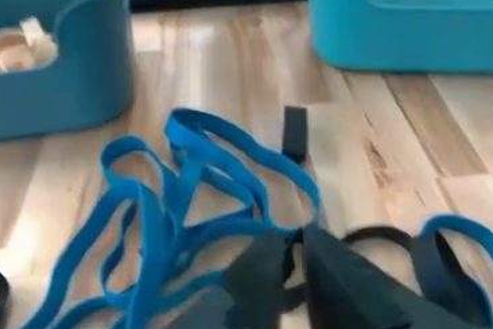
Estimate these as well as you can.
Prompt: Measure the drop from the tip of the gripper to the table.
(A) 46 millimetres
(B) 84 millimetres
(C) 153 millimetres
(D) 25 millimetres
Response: C

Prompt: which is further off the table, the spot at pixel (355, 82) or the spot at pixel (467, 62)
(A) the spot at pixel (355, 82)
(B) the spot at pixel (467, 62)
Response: B

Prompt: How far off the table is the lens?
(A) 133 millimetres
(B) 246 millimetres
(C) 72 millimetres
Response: B

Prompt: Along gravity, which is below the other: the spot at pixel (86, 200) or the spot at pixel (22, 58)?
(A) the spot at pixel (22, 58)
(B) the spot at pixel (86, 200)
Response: B

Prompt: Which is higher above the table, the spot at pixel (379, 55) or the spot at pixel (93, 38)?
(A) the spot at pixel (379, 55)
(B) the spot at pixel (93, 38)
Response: B

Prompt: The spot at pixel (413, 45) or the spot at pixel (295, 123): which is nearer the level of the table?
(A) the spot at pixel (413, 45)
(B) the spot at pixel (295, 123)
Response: B

